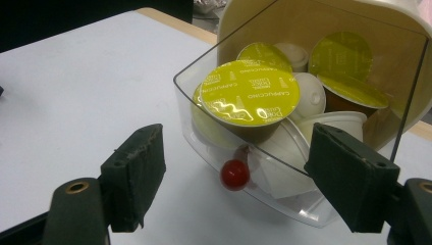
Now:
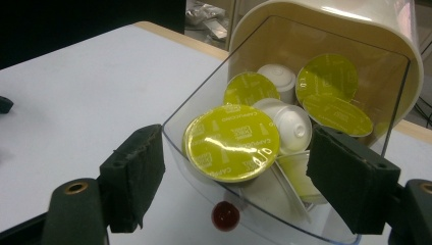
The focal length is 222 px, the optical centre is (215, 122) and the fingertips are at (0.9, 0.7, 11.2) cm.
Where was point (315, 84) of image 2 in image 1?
[328, 61]
